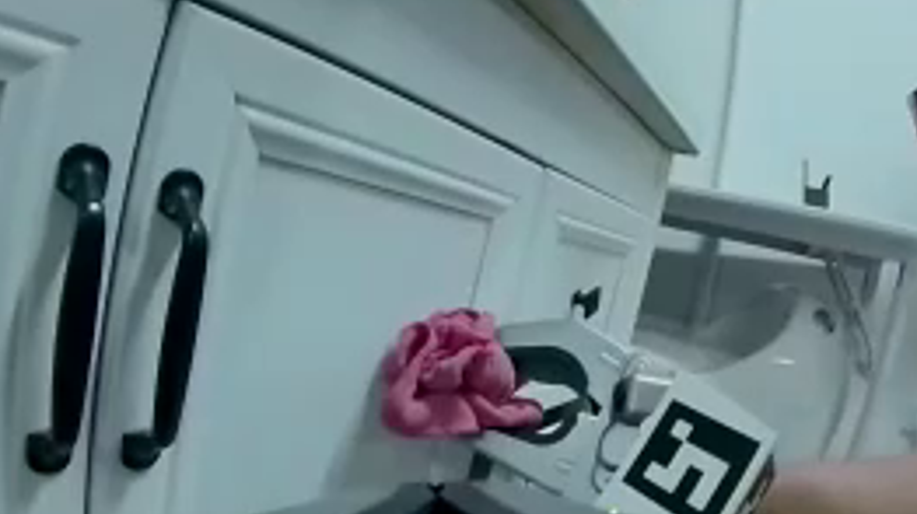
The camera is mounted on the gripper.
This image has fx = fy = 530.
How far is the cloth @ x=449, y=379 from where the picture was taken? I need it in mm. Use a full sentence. From where the picture was taken, the cloth @ x=449, y=379 is about 293 millimeters away.
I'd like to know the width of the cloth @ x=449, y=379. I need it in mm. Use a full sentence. In reality, the cloth @ x=449, y=379 is 80 millimeters wide.
